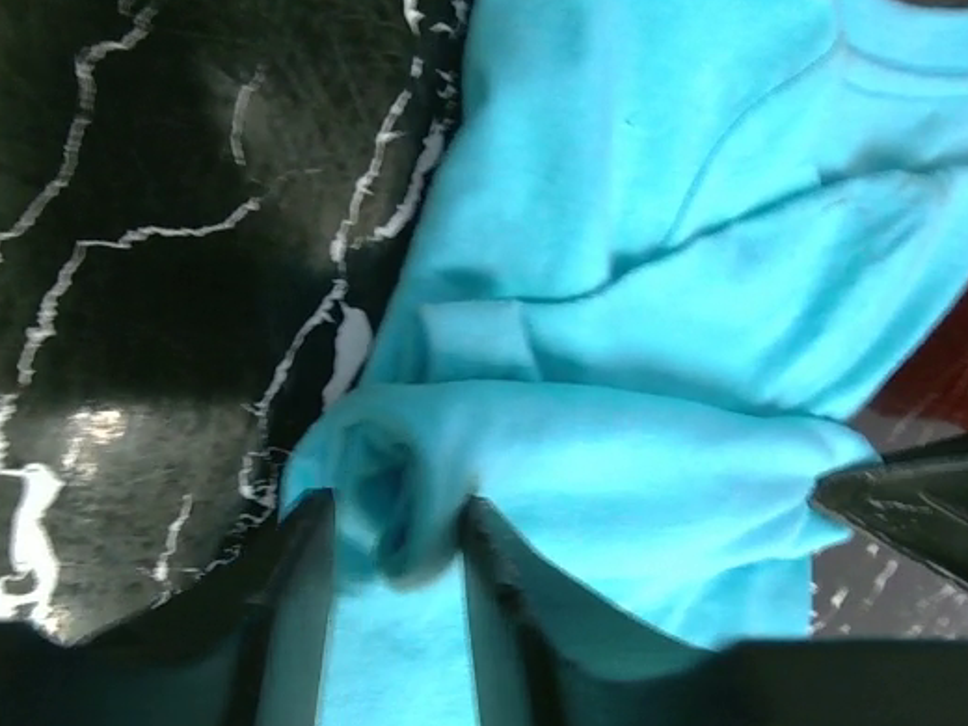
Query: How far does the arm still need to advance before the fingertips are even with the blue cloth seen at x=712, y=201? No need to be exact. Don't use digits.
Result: Seventy-six millimetres.
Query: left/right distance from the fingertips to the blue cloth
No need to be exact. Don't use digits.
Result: Right by seventy-seven millimetres.
